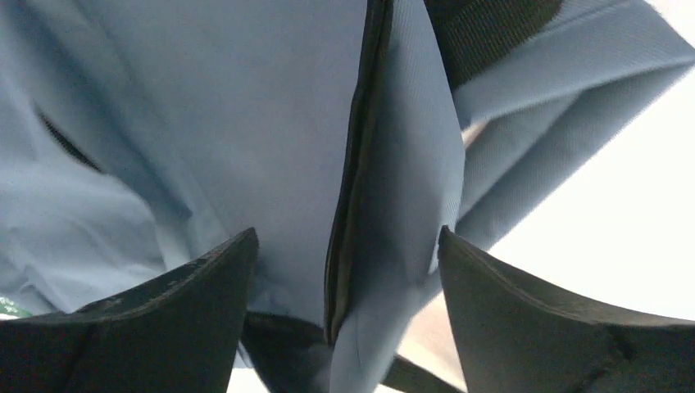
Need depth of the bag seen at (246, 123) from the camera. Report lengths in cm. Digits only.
20.6
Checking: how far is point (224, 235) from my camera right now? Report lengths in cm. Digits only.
25.4
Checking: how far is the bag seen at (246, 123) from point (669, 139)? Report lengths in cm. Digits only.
21.6
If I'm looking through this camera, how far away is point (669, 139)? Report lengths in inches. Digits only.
6.5
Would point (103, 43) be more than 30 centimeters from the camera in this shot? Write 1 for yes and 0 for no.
0
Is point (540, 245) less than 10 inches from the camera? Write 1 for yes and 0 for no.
1
